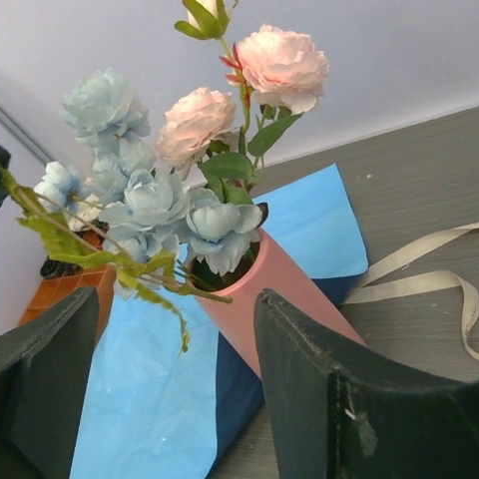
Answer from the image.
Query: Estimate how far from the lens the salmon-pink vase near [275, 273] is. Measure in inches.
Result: 14.7 inches
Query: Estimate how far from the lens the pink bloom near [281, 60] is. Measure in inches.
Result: 11.4 inches
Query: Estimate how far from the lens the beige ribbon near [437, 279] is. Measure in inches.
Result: 21.5 inches
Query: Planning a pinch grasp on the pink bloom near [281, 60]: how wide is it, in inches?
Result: 2.5 inches
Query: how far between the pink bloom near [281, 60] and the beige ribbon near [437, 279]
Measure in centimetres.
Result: 40.2 centimetres
